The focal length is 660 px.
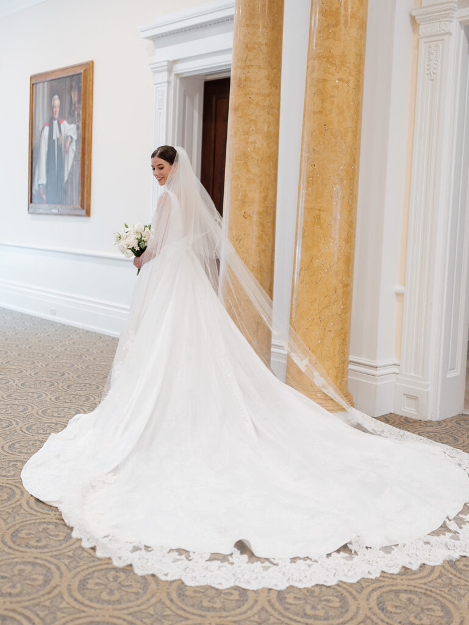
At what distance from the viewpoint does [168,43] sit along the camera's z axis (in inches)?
278

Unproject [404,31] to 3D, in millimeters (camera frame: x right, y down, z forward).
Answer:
(1230, -2029, 4773)

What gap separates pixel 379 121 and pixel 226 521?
3228mm

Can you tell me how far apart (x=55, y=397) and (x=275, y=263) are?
81.9 inches

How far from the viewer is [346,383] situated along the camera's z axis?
4695mm

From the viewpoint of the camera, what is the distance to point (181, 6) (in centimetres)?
701

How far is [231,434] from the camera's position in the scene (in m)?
3.44

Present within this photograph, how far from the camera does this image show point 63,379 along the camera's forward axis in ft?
18.8

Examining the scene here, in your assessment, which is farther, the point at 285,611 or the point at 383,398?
the point at 383,398

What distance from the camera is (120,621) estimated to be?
7.18 feet

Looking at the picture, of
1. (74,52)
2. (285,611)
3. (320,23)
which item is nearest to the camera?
(285,611)

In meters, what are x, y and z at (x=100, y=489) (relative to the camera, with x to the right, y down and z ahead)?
(-0.63, 0.83, 3.12)

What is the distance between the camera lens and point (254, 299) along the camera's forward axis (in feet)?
13.4

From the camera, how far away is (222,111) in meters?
7.18

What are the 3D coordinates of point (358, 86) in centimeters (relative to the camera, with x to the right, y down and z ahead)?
(84, -153, 446)

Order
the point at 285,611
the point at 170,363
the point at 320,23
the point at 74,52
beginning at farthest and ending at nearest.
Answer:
1. the point at 74,52
2. the point at 320,23
3. the point at 170,363
4. the point at 285,611

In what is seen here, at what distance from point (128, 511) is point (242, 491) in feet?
1.74

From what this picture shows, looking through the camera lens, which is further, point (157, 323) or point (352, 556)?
point (157, 323)

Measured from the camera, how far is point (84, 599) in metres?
2.31

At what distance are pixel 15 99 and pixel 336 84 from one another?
6649 millimetres

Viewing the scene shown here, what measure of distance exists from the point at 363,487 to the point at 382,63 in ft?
10.2

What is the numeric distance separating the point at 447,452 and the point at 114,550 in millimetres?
2216

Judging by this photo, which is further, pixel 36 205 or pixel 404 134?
pixel 36 205
